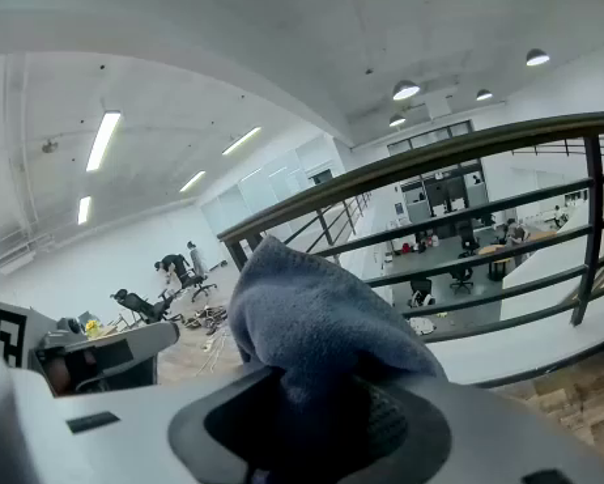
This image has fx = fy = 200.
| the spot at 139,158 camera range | 435 centimeters |
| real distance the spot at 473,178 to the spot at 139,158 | 1175 centimeters |
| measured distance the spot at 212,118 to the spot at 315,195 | 542 centimeters |
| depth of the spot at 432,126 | 628 centimeters |
